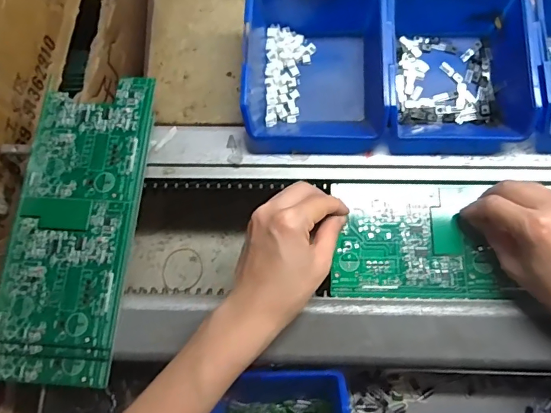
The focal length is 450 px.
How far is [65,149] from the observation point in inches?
15.47

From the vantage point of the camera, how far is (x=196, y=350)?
32.5 centimetres

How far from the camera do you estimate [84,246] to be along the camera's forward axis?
0.376 meters

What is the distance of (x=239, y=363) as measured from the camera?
32.0 cm

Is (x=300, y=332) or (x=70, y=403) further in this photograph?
(x=70, y=403)

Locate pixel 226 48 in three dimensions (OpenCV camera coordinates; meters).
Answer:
(-0.046, -0.151, 0.423)

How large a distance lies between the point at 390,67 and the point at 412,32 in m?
0.086

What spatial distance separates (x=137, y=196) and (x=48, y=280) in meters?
0.090

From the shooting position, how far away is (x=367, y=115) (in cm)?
40.2

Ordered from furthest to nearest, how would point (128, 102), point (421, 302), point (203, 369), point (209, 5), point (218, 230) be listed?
1. point (218, 230)
2. point (209, 5)
3. point (128, 102)
4. point (421, 302)
5. point (203, 369)

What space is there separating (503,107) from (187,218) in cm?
33.2

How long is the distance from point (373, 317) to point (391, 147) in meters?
0.143

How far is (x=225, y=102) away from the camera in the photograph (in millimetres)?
423

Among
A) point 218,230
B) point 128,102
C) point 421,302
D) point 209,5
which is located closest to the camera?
point 421,302

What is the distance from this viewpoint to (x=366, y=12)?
0.400 m

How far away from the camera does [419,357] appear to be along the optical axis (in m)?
0.346

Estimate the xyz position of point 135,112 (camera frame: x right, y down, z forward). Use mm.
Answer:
(-117, -81, 393)

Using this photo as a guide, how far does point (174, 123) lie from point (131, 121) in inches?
1.78

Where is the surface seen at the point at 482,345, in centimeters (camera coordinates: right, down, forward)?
(15.8, 10.5, 34.1)

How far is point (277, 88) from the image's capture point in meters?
0.409

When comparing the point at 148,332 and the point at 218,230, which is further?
the point at 218,230

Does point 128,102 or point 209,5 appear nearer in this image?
point 128,102

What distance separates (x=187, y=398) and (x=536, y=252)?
0.252 metres
